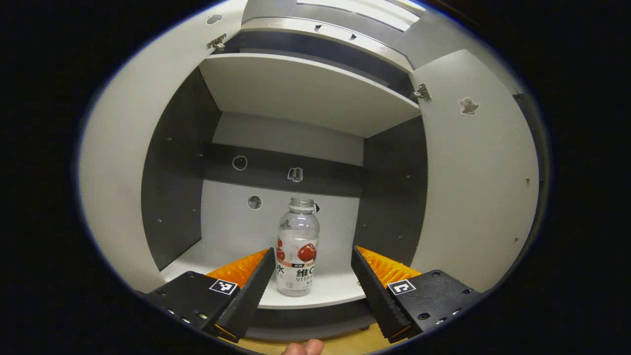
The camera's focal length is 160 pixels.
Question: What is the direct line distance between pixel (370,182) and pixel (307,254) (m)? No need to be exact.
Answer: 0.33 m or so.

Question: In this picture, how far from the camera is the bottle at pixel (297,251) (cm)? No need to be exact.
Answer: It's roughly 19 cm from the lens.

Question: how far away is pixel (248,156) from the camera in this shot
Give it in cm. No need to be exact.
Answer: It's roughly 40 cm from the lens.

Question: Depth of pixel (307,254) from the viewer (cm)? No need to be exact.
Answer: That's 20 cm.

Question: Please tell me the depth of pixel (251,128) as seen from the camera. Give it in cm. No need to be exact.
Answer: 41 cm.

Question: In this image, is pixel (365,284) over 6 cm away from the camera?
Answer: Yes

